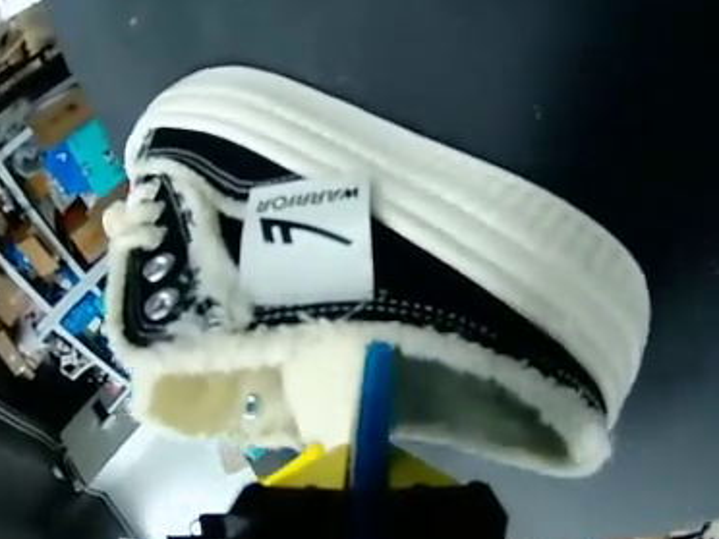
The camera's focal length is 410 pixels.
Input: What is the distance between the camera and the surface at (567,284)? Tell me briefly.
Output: Approximately 9.1 cm.
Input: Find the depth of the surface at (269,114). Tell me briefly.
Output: Estimated at 12.9 cm.
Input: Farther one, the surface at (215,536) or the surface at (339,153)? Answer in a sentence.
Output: The surface at (215,536) is more distant.
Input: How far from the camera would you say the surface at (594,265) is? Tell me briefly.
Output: Somewhere near 9.3 cm.
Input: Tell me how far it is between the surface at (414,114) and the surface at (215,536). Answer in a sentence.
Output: It comes to 21.2 cm.
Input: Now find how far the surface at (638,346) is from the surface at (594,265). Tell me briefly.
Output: Close to 3.0 cm.
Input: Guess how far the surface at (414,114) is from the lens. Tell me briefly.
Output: Roughly 11.5 cm.
